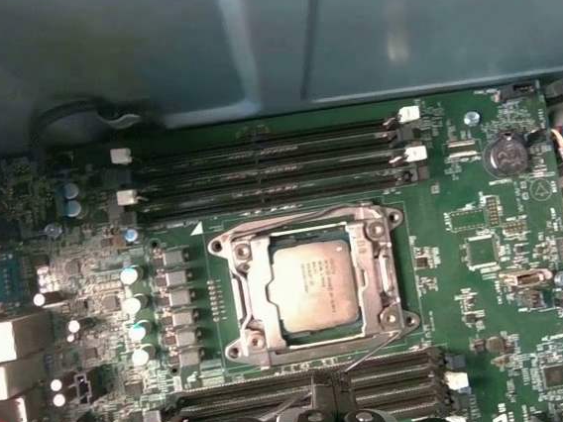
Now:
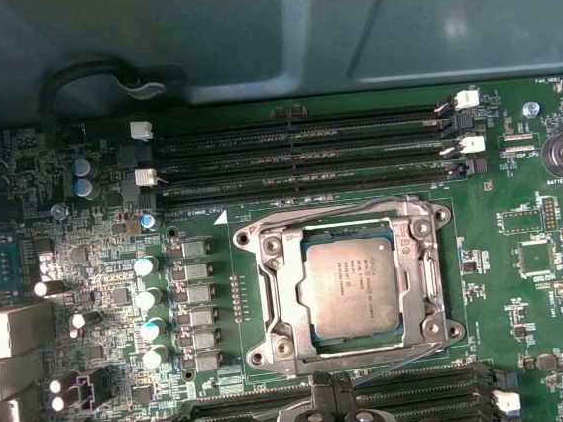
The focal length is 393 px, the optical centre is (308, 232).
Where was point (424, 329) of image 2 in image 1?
[382, 320]
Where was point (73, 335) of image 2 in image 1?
[70, 339]
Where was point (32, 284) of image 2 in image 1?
[31, 296]
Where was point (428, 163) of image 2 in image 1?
[380, 172]
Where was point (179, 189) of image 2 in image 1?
[159, 205]
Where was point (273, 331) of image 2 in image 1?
[247, 327]
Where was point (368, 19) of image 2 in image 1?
[306, 56]
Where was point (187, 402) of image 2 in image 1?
[174, 394]
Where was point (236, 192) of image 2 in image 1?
[209, 206]
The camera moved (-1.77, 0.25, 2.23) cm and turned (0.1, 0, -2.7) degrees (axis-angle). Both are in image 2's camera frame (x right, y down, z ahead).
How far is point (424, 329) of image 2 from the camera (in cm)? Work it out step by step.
Same point in image 1: (382, 320)
Lens distortion: small
With the camera's turn undone = (382, 320) rotated by (-0.1, 0, 2.7) degrees = (378, 324)
Disparity in x = 378 − 424 = -46 px
Pixels from centre = 378 − 308 = 70 px
Depth = (focal length × move right − pixels from centre × move ahead) / disparity = (393 × (-1.77) − 70 × 2.23) / (-46) = (-695.61 − 156.1) / (-46) = -851.71 / (-46) = 18.5 cm
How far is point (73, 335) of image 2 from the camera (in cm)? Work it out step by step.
Same point in image 1: (70, 339)
Lens distortion: small
With the camera's turn undone = (70, 339) rotated by (-0.1, 0, 2.7) degrees = (65, 328)
Disparity in x = 65 − 73 = -8 px, too small to triangulate
Estimated depth ≈ 17.5 cm
